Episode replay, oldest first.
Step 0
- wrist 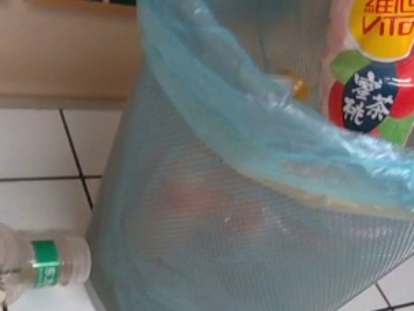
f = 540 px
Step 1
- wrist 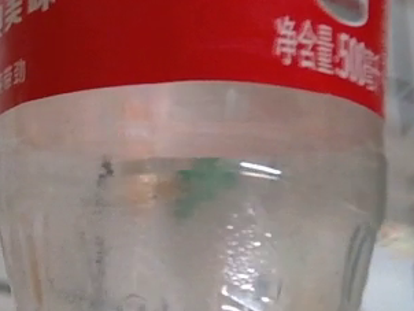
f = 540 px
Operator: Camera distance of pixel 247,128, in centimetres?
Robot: 6.6 centimeters
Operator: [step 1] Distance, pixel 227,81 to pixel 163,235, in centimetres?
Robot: 2.0 centimeters
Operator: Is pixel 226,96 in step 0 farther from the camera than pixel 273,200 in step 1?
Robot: Yes
